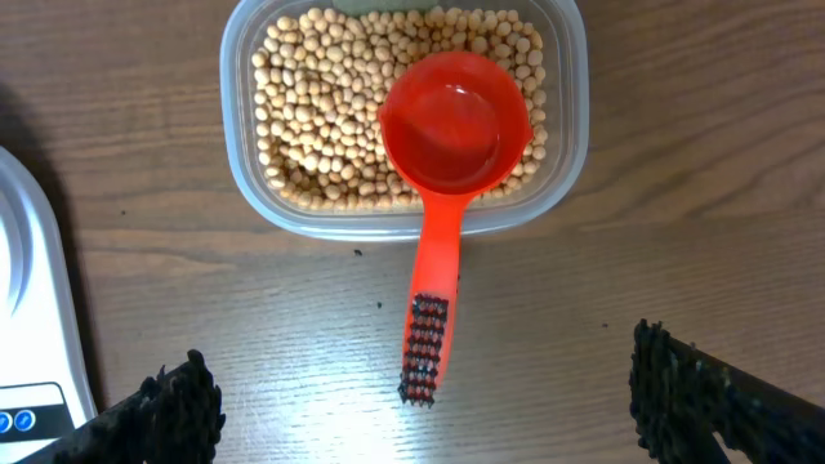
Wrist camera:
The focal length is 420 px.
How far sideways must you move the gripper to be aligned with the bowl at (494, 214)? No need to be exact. Right: 0.04 m
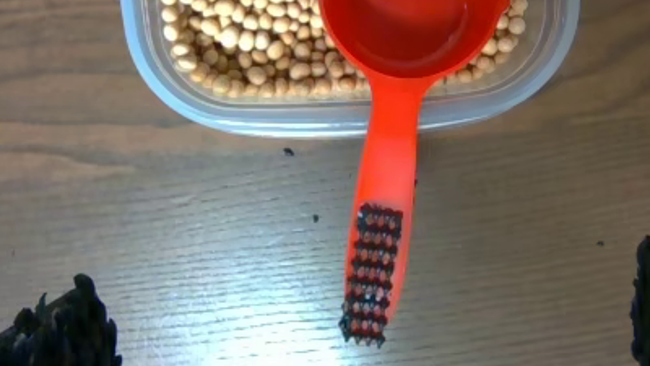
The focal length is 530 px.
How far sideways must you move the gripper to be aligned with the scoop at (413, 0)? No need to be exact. Right: 0.02 m
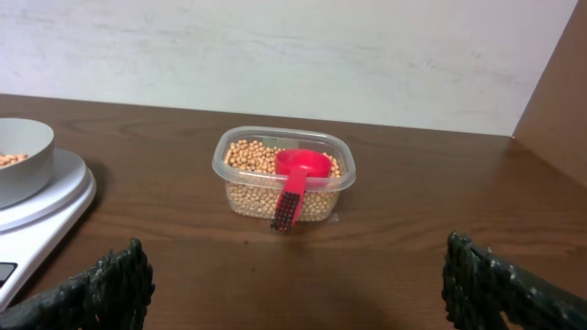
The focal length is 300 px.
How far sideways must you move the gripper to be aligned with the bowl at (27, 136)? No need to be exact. Left: 0.29 m
